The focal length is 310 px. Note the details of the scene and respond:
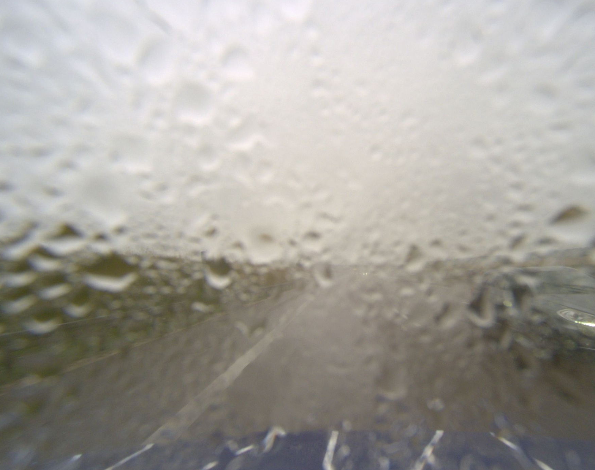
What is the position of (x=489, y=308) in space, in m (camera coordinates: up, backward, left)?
(-1.81, -6.93, -4.79)

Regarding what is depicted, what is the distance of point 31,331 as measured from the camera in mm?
9245

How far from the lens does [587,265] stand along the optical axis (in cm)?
3560

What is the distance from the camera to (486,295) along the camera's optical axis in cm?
720

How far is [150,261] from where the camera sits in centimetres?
2096

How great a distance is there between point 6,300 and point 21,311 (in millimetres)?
450

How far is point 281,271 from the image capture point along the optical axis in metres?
52.4

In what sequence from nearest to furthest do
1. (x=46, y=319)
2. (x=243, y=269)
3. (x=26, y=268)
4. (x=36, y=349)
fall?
(x=36, y=349)
(x=46, y=319)
(x=26, y=268)
(x=243, y=269)

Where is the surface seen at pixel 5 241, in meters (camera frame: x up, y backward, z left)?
(-0.41, -13.54, 11.04)

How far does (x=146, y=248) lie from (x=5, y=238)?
9656 mm

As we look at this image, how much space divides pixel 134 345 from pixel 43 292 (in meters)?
5.54

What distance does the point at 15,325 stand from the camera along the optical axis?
889 centimetres

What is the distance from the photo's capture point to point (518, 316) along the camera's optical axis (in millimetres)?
6612

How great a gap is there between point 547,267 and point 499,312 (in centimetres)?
4966

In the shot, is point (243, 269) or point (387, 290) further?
point (243, 269)

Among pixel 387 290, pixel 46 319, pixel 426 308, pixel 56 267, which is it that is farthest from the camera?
pixel 387 290

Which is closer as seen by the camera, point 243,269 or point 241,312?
point 241,312

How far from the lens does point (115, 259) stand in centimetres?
1794

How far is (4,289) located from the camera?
10.6m

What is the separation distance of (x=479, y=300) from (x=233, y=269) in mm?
25680

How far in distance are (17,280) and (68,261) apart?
3.57 m

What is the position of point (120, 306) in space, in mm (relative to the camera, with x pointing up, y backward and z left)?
(-2921, -12902, 6816)

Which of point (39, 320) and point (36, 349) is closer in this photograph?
point (36, 349)
